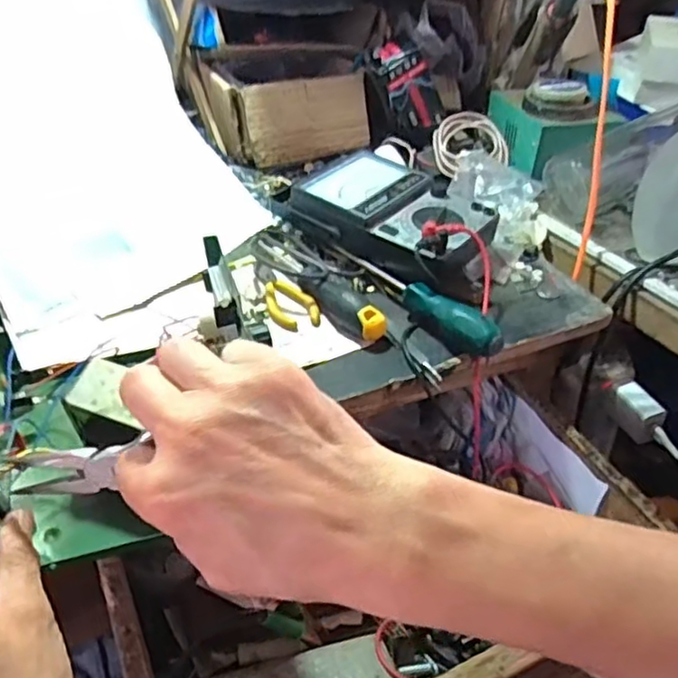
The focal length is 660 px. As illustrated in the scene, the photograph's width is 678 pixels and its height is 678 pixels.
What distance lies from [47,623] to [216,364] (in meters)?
0.15

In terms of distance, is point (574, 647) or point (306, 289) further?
point (306, 289)

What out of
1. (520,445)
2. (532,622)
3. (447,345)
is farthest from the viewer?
(520,445)

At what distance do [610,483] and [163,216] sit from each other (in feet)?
1.50

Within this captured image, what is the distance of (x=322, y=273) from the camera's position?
0.56 m

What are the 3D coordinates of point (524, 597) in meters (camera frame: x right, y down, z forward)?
(0.069, 0.096, 0.246)

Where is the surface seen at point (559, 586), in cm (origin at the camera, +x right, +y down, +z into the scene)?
(8.3, 9.3, 25.0)

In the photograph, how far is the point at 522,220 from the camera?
664 mm

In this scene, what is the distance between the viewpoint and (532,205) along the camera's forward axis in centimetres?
66.9

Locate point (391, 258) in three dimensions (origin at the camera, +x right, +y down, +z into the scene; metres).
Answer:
(0.046, -0.070, 0.573)

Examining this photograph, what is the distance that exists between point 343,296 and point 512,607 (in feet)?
1.04

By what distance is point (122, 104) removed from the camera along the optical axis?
25.53 inches

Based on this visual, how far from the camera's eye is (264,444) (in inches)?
10.33

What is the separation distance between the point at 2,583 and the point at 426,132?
0.60m

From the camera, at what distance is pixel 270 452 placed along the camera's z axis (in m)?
0.26

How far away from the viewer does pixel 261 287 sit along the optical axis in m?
0.59

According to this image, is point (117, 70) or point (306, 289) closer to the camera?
point (306, 289)

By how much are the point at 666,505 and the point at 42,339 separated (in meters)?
0.71

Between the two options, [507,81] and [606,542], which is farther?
[507,81]

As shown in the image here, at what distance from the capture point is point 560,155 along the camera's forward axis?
2.138ft

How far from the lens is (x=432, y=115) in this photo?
0.73 m

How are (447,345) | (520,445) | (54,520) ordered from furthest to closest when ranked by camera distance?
(520,445) → (447,345) → (54,520)

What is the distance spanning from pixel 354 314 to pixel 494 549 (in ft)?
0.95
